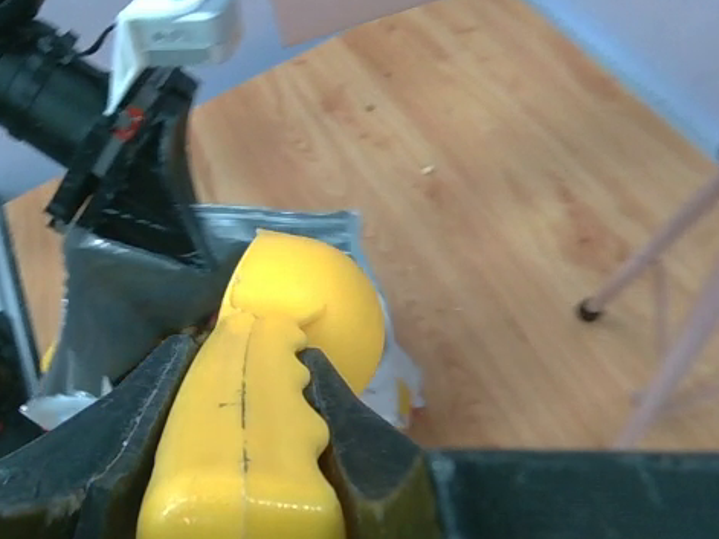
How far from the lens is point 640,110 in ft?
2.419

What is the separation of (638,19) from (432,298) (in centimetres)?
37.0

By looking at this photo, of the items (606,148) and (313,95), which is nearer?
(606,148)

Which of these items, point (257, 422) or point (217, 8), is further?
point (217, 8)

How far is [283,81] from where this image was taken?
33.08 inches

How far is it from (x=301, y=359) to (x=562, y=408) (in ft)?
1.637

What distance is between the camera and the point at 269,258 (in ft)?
0.589

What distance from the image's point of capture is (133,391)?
0.352 ft

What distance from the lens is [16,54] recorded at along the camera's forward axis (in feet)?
1.015

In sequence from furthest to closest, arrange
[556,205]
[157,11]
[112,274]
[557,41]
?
[557,41], [556,205], [112,274], [157,11]

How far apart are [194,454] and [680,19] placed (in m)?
0.730

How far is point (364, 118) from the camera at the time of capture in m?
0.787

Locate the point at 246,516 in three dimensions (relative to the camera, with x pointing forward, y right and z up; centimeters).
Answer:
(6.9, -1.2, -2.7)

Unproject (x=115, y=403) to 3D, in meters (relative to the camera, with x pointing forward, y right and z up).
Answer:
(0.101, -0.039, -0.022)

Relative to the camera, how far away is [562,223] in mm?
678

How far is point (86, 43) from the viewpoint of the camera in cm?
73.8

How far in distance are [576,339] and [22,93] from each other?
495mm

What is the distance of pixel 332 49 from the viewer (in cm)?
86.0

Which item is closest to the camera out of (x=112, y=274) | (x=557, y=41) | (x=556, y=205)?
(x=112, y=274)

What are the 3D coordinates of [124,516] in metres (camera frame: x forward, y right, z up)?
(0.073, -0.027, -0.029)

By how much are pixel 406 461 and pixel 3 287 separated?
0.772 meters

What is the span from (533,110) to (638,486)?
76.7 centimetres
